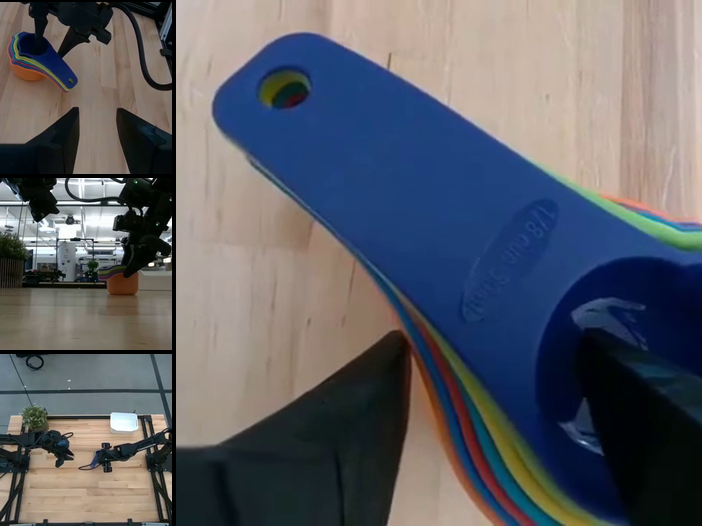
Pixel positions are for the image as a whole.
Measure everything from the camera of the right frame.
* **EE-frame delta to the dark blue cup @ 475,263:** 7 millimetres to the left, 28 millimetres up and 21 millimetres back
